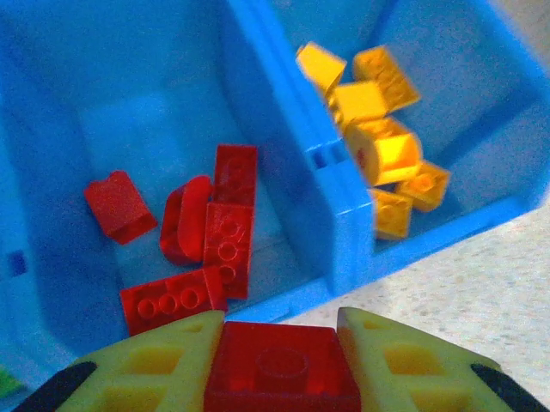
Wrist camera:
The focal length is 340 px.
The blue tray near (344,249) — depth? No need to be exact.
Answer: The camera is 17 centimetres from the blue tray near (344,249).
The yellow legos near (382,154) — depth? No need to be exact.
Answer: The camera is 24 centimetres from the yellow legos near (382,154).
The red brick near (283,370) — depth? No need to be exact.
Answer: The camera is 7 centimetres from the red brick near (283,370).
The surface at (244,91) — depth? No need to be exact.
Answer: The camera is 24 centimetres from the surface at (244,91).
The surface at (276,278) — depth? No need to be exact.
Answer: The camera is 25 centimetres from the surface at (276,278).
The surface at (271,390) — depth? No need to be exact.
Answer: The camera is 7 centimetres from the surface at (271,390).
